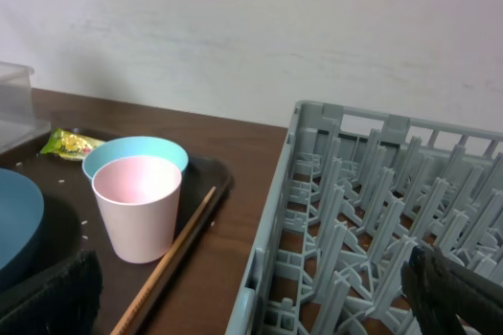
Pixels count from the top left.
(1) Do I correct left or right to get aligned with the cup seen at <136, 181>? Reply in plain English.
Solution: I'd say left.
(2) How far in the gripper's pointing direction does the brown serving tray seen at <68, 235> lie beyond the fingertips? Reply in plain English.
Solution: Approximately 182 mm.
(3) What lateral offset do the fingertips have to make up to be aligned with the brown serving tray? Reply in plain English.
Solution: Close to 184 mm to the left.
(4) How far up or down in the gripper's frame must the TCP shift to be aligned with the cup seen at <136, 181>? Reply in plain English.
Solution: The gripper's vertical error to the cup seen at <136, 181>, expressed in its own frame, is 73 mm down.
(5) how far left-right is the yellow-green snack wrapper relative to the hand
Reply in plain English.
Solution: Probably 259 mm to the left.
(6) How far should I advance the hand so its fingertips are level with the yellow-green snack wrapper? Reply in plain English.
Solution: Roughly 344 mm.
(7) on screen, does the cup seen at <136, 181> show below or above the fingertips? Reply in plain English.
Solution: The cup seen at <136, 181> appears above the fingertips in the picture.
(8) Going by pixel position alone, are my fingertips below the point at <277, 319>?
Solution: No.
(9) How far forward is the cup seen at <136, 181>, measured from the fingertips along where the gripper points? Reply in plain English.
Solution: Approx. 195 mm.
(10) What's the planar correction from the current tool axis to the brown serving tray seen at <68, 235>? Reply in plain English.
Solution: It's 184 mm to the left and 129 mm down.
